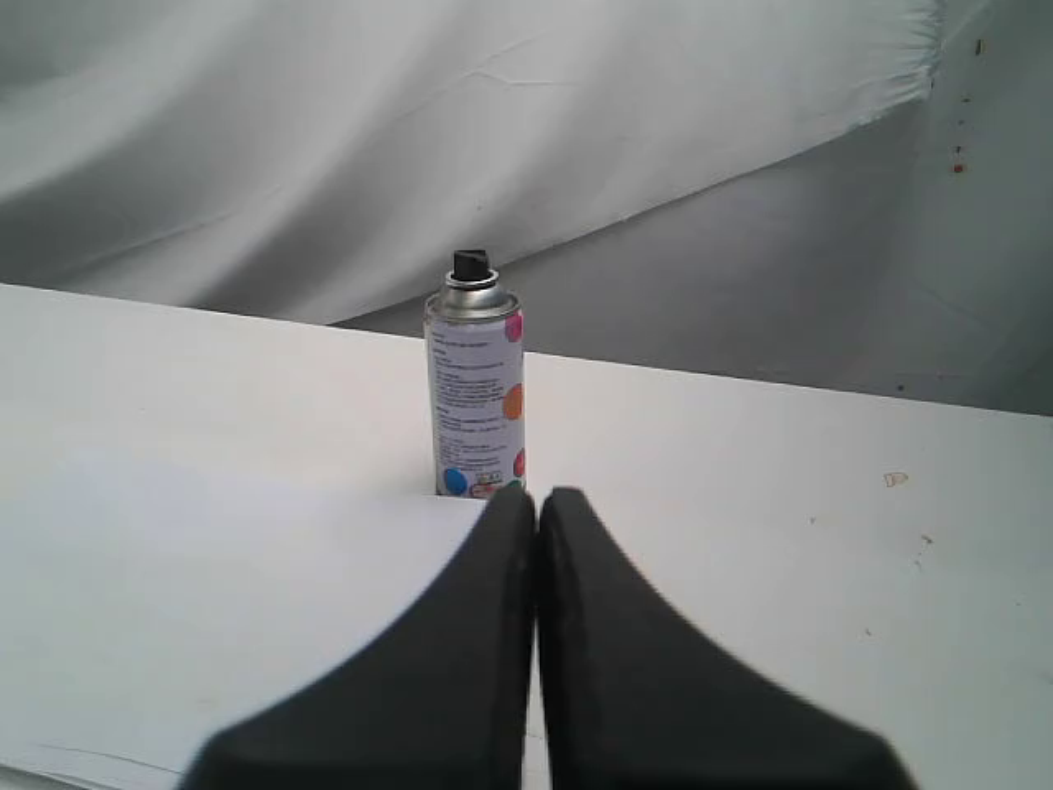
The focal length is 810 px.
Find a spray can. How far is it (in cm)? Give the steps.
Position in the image: (473, 320)
Edge pixels: (472, 250), (476, 497)
Size in pixels = √((476 − 472)² + (497 − 250)²) = 247 px
Actual size ≈ 15.3 cm
Depth = focal length × actual size / size in pixels = 810 × 15.3 / 247 = 50.2 cm
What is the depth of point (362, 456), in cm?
58.2
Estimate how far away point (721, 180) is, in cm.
91.7
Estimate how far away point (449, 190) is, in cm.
100.8
